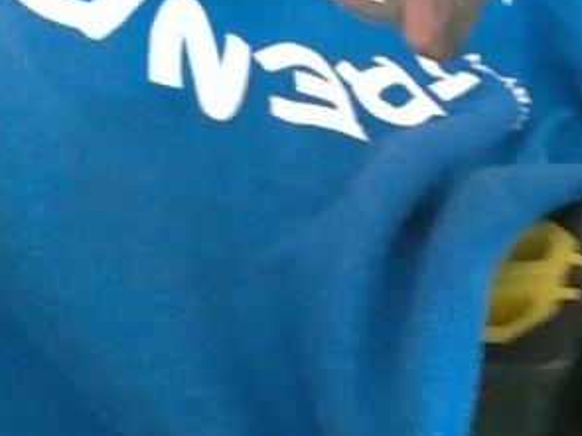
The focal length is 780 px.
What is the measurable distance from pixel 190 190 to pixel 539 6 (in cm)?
16.9

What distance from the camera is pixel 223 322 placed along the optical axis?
0.584 ft

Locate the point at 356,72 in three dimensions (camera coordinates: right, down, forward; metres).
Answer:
(0.020, -0.042, 0.229)

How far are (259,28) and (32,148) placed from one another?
7.2 cm

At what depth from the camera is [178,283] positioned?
17.8 cm

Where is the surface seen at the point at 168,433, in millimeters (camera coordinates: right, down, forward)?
(-26, 46, 168)

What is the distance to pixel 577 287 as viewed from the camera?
147 millimetres

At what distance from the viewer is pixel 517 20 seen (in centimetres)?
28.1

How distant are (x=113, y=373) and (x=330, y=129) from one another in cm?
8.5

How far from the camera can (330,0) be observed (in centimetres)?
23.3

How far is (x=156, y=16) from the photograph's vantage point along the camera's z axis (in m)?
0.194

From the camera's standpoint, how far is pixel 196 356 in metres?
0.173

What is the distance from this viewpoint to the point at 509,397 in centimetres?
14.0

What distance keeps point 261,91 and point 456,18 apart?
3.65 inches

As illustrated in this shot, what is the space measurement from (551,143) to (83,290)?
0.599ft

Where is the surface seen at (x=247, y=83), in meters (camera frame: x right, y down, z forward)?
(-0.010, -0.034, 0.203)

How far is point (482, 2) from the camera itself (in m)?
0.271
